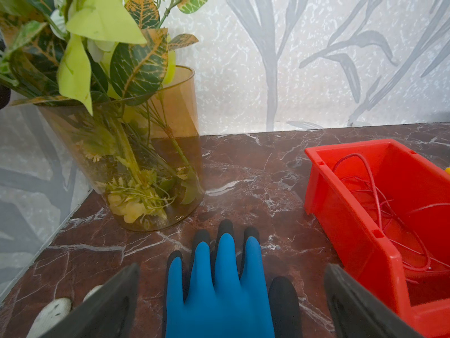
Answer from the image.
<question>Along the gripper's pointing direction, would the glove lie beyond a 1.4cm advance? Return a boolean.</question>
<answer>true</answer>
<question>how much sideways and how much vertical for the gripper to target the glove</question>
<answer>left: 0.2cm / down: 8.2cm</answer>
